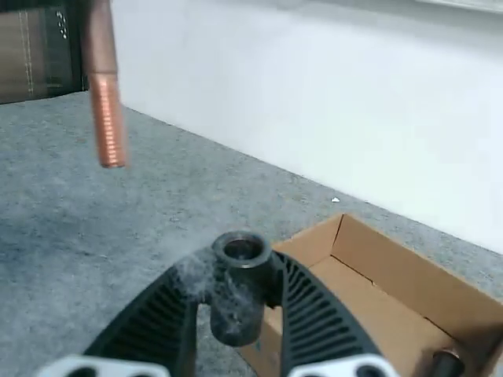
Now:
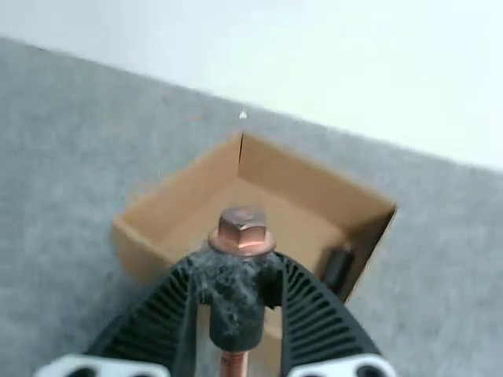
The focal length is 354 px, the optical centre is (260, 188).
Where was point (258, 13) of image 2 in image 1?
[364, 109]
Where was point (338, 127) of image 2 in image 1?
[434, 223]
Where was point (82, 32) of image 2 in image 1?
[200, 113]
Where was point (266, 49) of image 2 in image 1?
[366, 141]
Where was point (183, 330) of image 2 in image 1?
on the gripper
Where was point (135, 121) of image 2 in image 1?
[235, 191]
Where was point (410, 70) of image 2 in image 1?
out of view
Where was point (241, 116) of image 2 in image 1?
[334, 200]
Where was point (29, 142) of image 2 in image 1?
[145, 197]
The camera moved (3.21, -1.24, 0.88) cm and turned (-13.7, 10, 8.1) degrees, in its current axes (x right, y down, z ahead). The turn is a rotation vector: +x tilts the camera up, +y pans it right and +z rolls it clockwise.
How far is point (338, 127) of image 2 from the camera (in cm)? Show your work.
Match in image 1: (434, 223)
Lens distortion: small
Without the rotation = (434, 223) rotated by (13.7, -10, -8.1) degrees = (361, 119)
Disparity in x = 361 - 338 = 23 px
Pixels from centre = 361 - 260 = 101 px
Depth = (focal length * move right - pixels from centre * move ahead) / disparity = (354 * 3.21 - 101 * 0.88) / 23 = (1136.34 - 88.88) / 23 = 1047.46 / 23 = 45.5 cm
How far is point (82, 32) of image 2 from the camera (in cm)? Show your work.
Match in image 1: (200, 113)
Lens distortion: small
Without the rotation = (200, 113) rotated by (13.7, -10, -8.1) degrees = (107, 27)
Disparity in x = 107 - 82 = 25 px
Pixels from centre = 107 - 260 = -153 px
Depth = (focal length * move right - pixels from centre * move ahead) / disparity = (354 * 3.21 - (-153) * 0.88) / 25 = (1136.34 - (-134.64)) / 25 = 1270.98 / 25 = 50.8 cm
